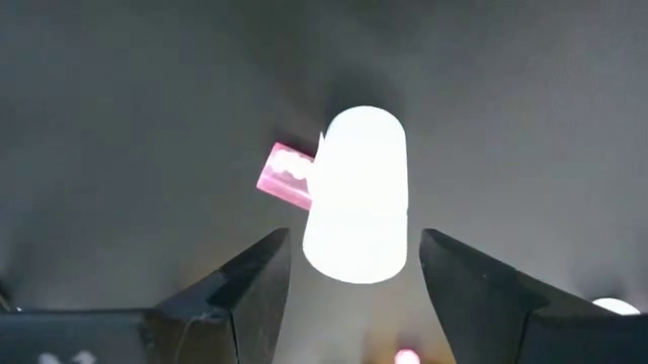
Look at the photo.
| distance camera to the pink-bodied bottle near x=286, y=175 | 143 millimeters |
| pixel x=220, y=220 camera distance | 208 millimeters |
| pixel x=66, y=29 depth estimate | 129 millimeters |
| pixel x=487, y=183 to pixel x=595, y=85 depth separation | 39 millimeters |
